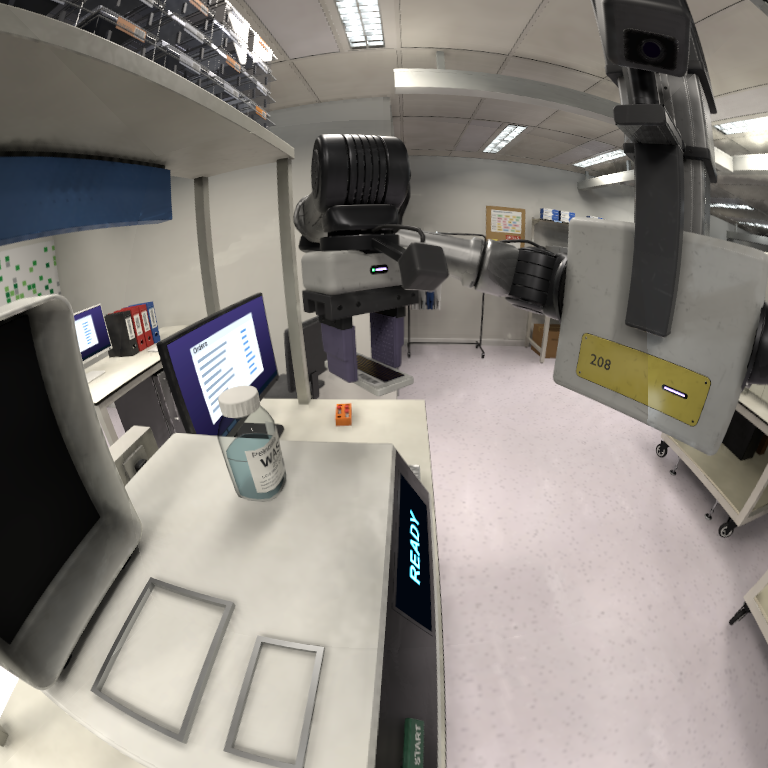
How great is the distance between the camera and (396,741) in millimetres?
150

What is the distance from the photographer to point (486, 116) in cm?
209.0

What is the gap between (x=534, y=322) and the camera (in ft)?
14.54

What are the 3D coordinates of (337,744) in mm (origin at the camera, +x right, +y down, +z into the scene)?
(-32, 245, 132)

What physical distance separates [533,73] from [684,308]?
80.64 inches

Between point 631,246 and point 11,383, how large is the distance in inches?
27.11

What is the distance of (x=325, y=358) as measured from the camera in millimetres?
2369

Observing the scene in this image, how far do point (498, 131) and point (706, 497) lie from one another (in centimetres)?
358.4

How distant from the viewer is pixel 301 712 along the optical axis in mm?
154

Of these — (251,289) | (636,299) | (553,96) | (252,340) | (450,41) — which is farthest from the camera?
(251,289)

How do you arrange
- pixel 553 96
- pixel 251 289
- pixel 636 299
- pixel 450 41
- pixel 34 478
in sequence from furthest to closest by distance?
pixel 251 289, pixel 553 96, pixel 450 41, pixel 636 299, pixel 34 478

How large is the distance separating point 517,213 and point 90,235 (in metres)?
5.05

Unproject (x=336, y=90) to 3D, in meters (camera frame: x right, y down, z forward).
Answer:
(-0.323, -1.995, 1.659)

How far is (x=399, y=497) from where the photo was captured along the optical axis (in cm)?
39.9

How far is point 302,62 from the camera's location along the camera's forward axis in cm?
122.5

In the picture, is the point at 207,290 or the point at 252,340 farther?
the point at 207,290

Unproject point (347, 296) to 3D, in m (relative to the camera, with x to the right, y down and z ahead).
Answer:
(-0.029, -0.069, 0.260)

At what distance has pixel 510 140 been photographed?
104.45 inches

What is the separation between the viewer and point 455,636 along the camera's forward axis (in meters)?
1.15

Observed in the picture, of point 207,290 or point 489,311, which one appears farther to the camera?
point 489,311

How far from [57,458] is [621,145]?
388.7 cm

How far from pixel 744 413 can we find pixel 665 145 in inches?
84.29

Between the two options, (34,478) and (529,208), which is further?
(529,208)
